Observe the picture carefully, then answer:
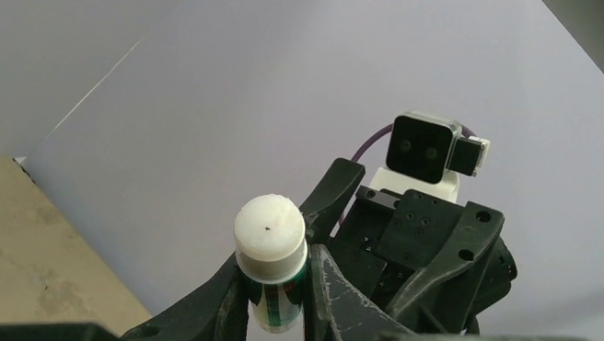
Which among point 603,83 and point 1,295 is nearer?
point 1,295

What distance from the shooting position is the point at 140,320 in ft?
2.429

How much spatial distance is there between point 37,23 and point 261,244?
0.652 m

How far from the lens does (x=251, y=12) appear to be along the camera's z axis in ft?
2.470

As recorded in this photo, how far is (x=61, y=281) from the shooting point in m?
0.655

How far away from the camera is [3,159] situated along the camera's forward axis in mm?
753

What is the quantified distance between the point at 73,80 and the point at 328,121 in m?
0.481

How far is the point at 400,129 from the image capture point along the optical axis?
0.273 metres

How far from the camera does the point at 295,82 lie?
0.752 meters

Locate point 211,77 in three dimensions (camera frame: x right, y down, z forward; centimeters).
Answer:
(-17.5, -17.9, 77.1)

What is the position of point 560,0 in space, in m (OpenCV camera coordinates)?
(1.370, -0.902, 2.098)

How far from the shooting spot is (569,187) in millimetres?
703

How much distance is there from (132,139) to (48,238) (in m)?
0.237

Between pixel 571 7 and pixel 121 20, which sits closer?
pixel 121 20

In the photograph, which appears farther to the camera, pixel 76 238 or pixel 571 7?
pixel 571 7

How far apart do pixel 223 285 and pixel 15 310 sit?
0.619 m

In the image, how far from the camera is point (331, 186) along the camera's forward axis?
258mm

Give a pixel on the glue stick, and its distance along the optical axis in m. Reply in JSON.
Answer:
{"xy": [271, 228], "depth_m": 0.095}
